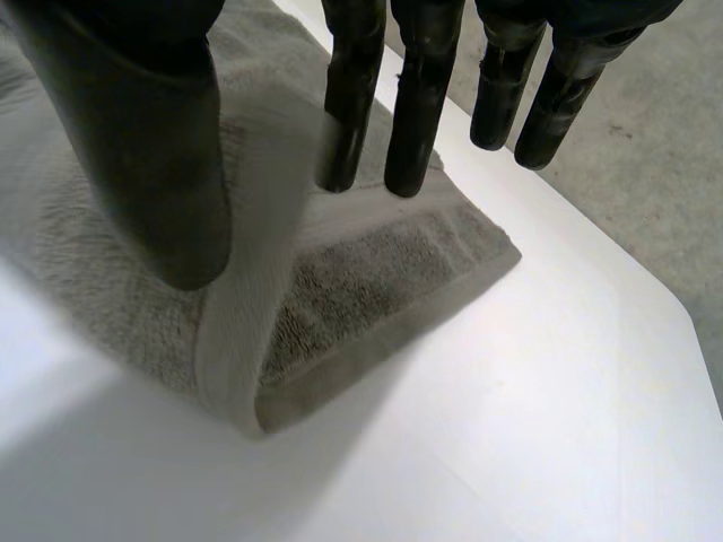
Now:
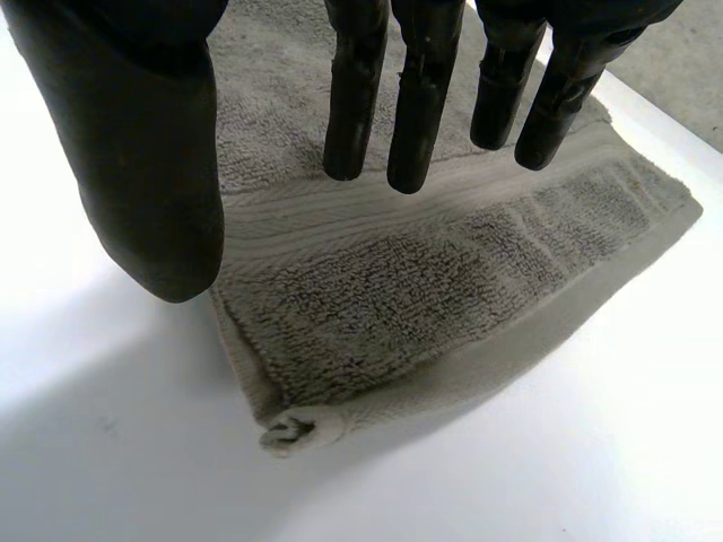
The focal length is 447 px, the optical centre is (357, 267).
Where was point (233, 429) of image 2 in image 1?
out of view
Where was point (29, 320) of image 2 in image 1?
out of view
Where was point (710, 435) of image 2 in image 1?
[464, 507]
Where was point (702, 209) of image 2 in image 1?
[520, 256]
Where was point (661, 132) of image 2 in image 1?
[506, 176]
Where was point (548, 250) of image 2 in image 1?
[320, 314]
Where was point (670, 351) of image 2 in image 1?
[444, 416]
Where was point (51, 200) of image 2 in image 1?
out of view
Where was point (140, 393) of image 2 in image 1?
out of view
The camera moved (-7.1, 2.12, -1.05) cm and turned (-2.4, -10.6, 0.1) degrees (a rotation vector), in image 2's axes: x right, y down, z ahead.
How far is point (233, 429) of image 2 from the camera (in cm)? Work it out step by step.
Same point in image 1: out of view, so can't triangulate
Depth by eye: about 12.0 cm
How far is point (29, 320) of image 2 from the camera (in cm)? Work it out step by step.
Same point in image 1: out of view, so can't triangulate
Depth by eye: about 11.7 cm
